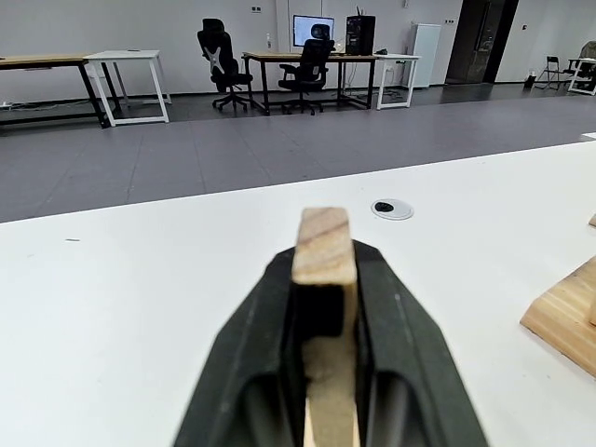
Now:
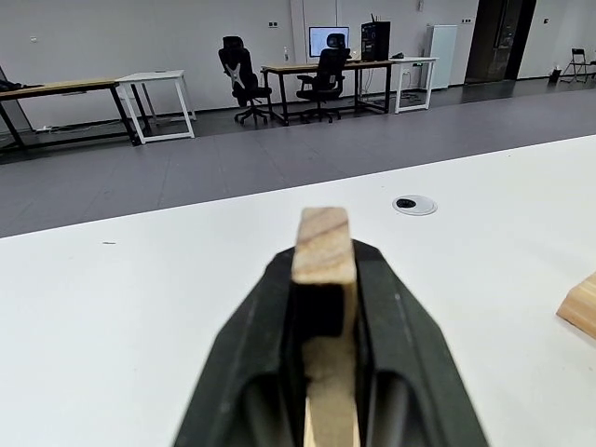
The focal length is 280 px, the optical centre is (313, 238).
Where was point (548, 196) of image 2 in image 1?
[517, 205]
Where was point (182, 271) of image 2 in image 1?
[155, 272]
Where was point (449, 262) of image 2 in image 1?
[423, 268]
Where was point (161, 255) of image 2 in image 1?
[132, 254]
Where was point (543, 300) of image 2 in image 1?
[508, 308]
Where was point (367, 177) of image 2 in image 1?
[347, 178]
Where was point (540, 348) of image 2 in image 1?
[504, 356]
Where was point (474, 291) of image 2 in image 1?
[445, 298]
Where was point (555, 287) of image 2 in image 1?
[520, 295]
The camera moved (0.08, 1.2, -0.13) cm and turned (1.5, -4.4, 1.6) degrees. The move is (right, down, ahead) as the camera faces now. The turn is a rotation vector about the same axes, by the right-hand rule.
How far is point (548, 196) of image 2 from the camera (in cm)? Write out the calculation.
Same point in image 1: (517, 205)
Lens distortion: small
Without the rotation = (517, 205) rotated by (-1.5, 4.4, -1.6) degrees = (550, 204)
Shift in y = 204 - 196 = 8 px, too small to triangulate
Depth by eye ≈ 39.7 cm
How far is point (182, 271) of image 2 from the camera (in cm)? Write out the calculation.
Same point in image 1: (155, 272)
Lens distortion: small
Without the rotation = (155, 272) rotated by (-1.5, 4.4, -1.6) degrees = (183, 282)
Shift in y = 282 - 271 = 11 px
Pixels from centre = 282 - 238 = 44 px
Depth = (focal length * move down - pixels from centre * move ahead) / shift = (280 * 1.2 - 44 * (-0.13)) / 11 = (336 - (-5.72)) / 11 = 341.72 / 11 = 31.1 cm
